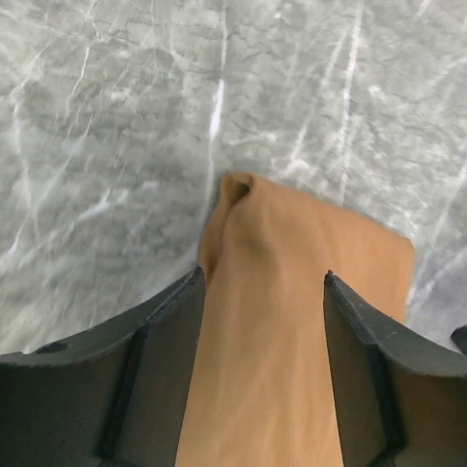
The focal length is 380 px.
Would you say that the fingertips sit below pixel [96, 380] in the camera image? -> no
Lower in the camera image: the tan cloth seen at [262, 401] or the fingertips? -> the tan cloth seen at [262, 401]
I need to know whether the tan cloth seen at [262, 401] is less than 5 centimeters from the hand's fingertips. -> no
